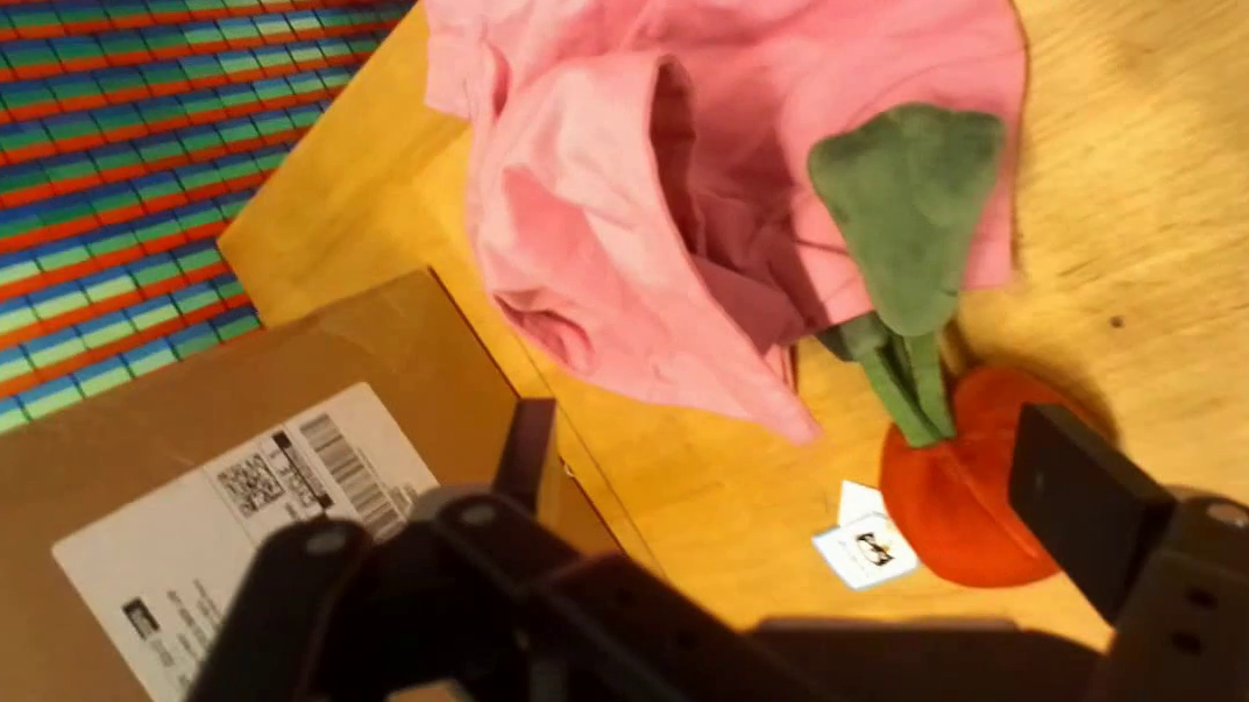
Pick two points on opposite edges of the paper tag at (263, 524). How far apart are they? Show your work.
True size ≈ 14.9 cm
Opposite edges: (107, 636), (399, 429)
Apparent size = √((399 - 107)² + (636 - 429)²) = 358 px
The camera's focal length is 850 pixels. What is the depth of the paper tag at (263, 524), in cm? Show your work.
Distance from the camera = focal length · true size / apparent size = 850 · 14.9 / 358 = 35.4 cm
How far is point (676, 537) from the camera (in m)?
0.473
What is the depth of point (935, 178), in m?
0.280
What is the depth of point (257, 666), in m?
0.087
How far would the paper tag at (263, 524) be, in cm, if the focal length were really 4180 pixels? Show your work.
Distance from the camera = focal length · true size / apparent size = 4180 · 14.9 / 358 = 174.0 cm
